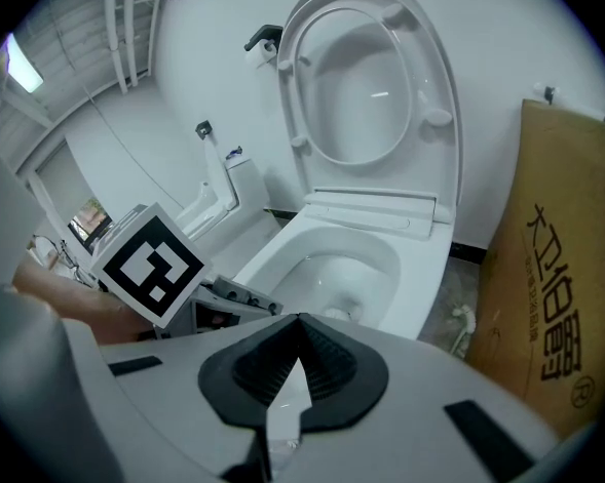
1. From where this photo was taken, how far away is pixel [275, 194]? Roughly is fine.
123 cm.
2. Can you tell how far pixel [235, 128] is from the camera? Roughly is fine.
95 cm.
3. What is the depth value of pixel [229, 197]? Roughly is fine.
88 cm.
